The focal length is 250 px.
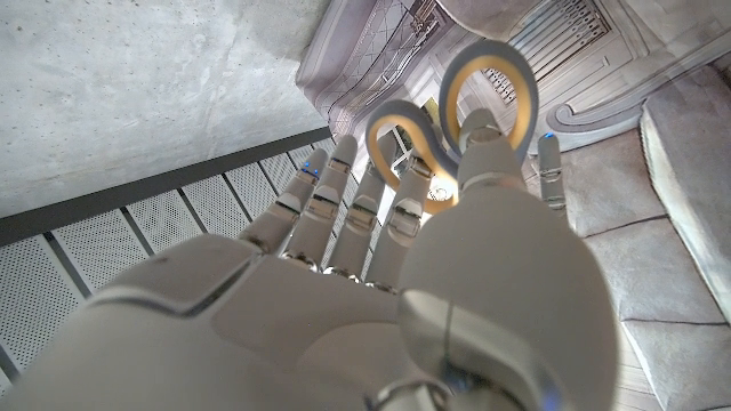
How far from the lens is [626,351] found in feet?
1.84

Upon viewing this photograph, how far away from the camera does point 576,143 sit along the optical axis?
50.7 centimetres

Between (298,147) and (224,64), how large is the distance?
84.4 cm

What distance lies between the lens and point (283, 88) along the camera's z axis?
42.74 inches

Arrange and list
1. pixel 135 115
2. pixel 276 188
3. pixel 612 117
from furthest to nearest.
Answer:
pixel 276 188 > pixel 135 115 > pixel 612 117

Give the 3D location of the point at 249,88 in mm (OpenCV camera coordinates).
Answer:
(-451, -435, 950)

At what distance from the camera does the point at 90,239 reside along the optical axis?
0.92 meters

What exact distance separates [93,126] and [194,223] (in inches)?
20.26

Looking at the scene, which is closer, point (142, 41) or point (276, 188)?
point (142, 41)

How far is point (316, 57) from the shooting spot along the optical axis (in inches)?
32.80

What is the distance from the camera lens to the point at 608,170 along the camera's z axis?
488 millimetres

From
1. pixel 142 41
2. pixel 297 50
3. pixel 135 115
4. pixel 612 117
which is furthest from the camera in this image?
pixel 297 50

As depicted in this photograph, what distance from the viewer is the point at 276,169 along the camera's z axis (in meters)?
1.48

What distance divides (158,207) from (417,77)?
1.14 metres

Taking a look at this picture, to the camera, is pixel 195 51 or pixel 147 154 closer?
pixel 195 51

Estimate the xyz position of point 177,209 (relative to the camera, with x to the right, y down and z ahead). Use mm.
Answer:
(-845, -19, 1113)

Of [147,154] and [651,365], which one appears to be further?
[147,154]

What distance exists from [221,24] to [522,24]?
0.71 meters

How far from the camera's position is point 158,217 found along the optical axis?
1063 millimetres

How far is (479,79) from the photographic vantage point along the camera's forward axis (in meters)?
0.57

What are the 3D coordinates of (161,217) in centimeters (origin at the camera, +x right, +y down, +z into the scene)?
(-87.9, 1.3, 107.0)

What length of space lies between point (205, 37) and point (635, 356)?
48.58 inches

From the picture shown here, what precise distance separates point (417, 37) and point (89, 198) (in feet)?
4.11
